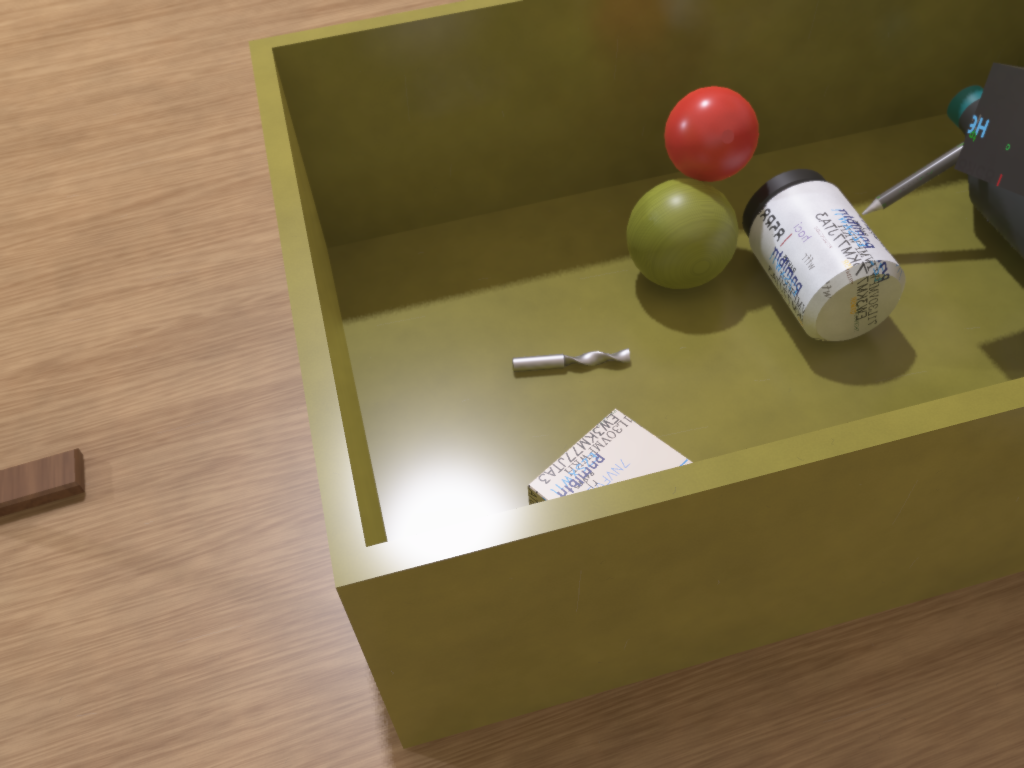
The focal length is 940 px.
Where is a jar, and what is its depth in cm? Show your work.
Location: (822, 256)
Endpoints: (762, 185), (874, 326)
Apparent size = √((874 − 762)² + (326 − 185)²) = 180 px
Actual size ≈ 12.1 cm
Distance from the camera = focal length × actual size ÷ apparent size = 940 × 12.1 ÷ 180 = 63.2 cm
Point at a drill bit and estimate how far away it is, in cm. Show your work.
Location: (566, 360)
Endpoints: (512, 364), (629, 355)
Apparent size = √((629 − 512)² + (364 − 355)²) = 117 px
Actual size ≈ 7.7 cm
Distance from the camera = focal length × actual size ÷ apparent size = 940 × 7.7 ÷ 117 = 61.9 cm
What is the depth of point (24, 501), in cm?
57.0
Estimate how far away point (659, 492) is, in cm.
35.9
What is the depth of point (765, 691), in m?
0.48
